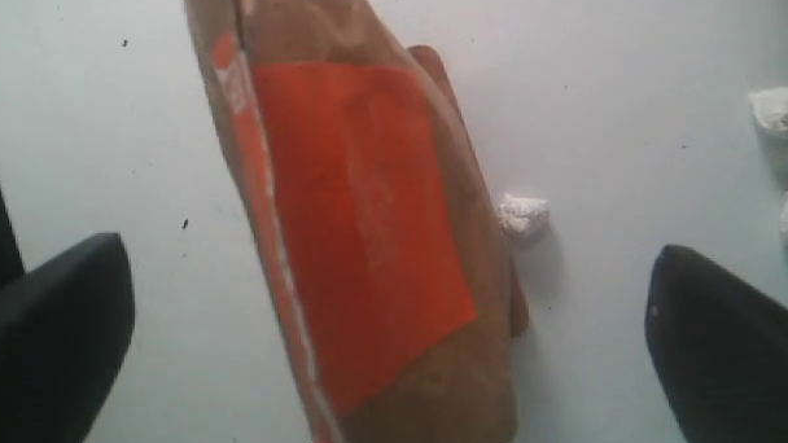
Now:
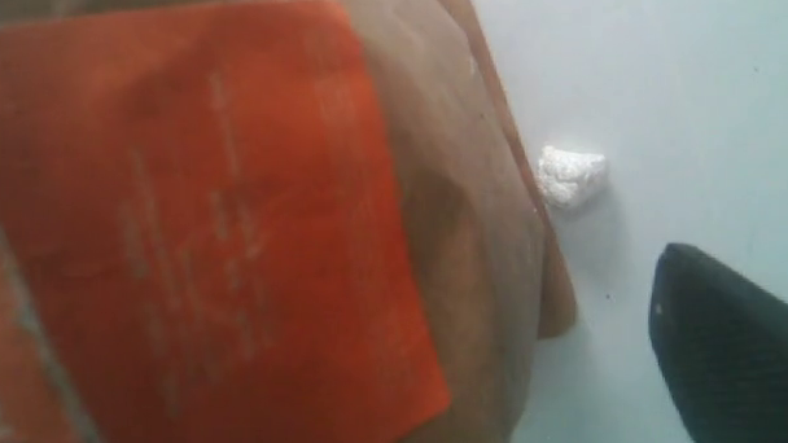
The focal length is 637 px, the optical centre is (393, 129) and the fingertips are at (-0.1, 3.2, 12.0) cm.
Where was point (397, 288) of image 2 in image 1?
[447, 241]
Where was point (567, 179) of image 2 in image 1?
[521, 215]
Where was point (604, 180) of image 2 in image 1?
[547, 219]
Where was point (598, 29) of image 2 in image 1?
[539, 112]
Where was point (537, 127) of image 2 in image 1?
[497, 180]
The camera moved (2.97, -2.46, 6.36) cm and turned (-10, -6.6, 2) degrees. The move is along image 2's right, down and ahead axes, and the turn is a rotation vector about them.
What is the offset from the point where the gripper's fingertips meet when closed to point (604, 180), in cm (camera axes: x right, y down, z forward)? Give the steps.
Same point in image 1: (547, 219)
Lens distortion: small
With the camera's turn undone = (547, 219) rotated by (10, 6.6, -2) degrees = (627, 101)
Parallax in y = 101 - 180 = -79 px
Pixels from centre = 101 - 129 = -28 px
Depth = (focal length * move down - pixels from centre * move ahead) / parallax = (637 * (-2.46) - (-28) * 6.36) / (-79) = (-1567.02 - (-178.08)) / (-79) = -1388.94 / (-79) = 17.6 cm
Right of the camera = (x - centre x) * depth / focal length = (604 - 393) * 17.6 / 637 = 5.8 cm
Down from the camera = (y - centre y) * depth / focal length = (180 - 129) * 17.6 / 637 = 1.4 cm
Offset = (right, down, depth) - fingertips = (5.8, 1.4, 17.6) - (-0.1, 3.2, 12.0) = (5.9, -1.8, 5.6) cm
Between the fingers? no
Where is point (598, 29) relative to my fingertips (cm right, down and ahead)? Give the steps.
Same point in image 1: (539, 112)
Lens distortion: small
With the camera's turn undone = (539, 112) rotated by (10, 6.6, -2) degrees = (620, -10)
Parallax in y = -10 - 29 = -39 px
Pixels from centre = -10 - 129 = -139 px
Depth = (focal length * move down - pixels from centre * move ahead) / parallax = (637 * (-2.46) - (-139) * 6.36) / (-39) = (-1567.02 - (-884.04)) / (-39) = -682.98 / (-39) = 17.5 cm
Right of the camera = (x - centre x) * depth / focal length = (598 - 393) * 17.5 / 637 = 5.6 cm
Down from the camera = (y - centre y) * depth / focal length = (29 - 129) * 17.5 / 637 = -2.7 cm
Offset = (right, down, depth) - fingertips = (5.6, -2.7, 17.5) - (-0.1, 3.2, 12.0) = (5.7, -5.9, 5.5) cm
Between the fingers? no
